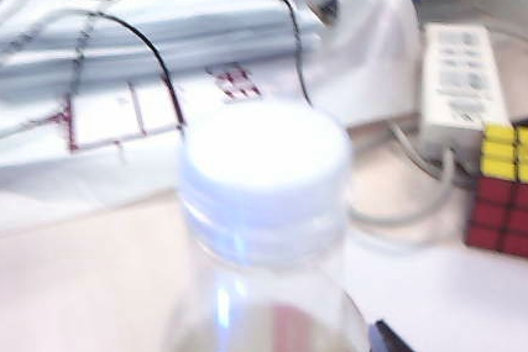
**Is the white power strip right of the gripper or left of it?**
Right.

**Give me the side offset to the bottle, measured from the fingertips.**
Right: 2.4 centimetres.

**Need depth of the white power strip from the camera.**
~42.8 centimetres.

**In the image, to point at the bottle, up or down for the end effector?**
Down.

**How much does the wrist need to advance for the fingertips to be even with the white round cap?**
~3.4 centimetres.

